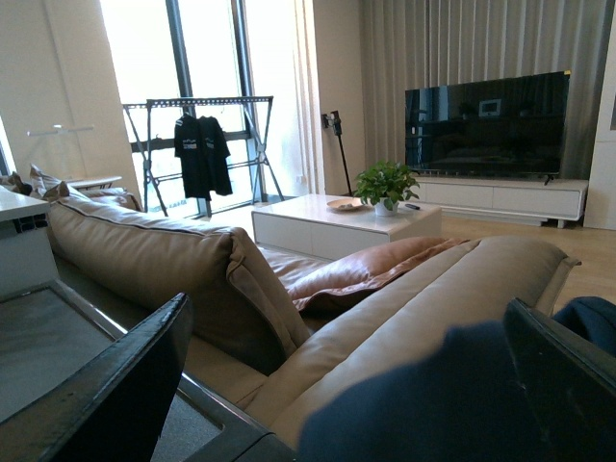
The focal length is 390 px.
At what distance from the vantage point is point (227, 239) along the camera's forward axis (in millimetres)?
585

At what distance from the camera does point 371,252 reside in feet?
3.77

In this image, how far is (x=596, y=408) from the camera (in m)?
0.07

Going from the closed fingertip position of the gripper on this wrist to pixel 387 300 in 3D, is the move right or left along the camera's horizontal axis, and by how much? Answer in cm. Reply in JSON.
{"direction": "right", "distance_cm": 14.4}

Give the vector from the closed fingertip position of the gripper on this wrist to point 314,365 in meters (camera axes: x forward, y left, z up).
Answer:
(0.459, 0.000, -0.169)

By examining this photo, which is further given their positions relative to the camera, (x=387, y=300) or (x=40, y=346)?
(x=387, y=300)

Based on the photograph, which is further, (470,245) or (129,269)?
(470,245)

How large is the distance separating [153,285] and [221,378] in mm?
205

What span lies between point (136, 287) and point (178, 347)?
668 mm

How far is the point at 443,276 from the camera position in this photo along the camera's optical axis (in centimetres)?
81.6

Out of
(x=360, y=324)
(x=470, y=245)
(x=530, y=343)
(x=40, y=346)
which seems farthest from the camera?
(x=470, y=245)

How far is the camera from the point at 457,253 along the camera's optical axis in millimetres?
988

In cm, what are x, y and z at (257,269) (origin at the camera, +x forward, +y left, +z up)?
(63.2, 8.2, -5.3)

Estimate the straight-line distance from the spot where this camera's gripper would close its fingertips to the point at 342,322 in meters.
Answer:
0.60

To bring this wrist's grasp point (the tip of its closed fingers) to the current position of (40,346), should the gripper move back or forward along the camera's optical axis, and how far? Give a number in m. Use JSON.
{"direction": "forward", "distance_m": 0.310}

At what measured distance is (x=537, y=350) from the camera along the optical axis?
0.280ft

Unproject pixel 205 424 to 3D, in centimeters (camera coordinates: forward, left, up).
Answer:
(27.9, 7.5, -13.8)

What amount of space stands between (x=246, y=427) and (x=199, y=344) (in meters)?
0.43

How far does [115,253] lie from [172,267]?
0.19 meters

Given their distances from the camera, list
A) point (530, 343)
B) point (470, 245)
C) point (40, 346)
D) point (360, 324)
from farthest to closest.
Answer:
point (470, 245), point (360, 324), point (40, 346), point (530, 343)

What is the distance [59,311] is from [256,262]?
280mm

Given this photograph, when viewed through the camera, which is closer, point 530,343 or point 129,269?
point 530,343

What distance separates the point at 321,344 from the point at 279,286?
0.14 m

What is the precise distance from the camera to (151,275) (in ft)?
2.17

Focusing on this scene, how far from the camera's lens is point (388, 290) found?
2.618 feet

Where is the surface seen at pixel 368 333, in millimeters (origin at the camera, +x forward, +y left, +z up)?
(629, -99, -159)

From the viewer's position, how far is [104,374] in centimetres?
6.9
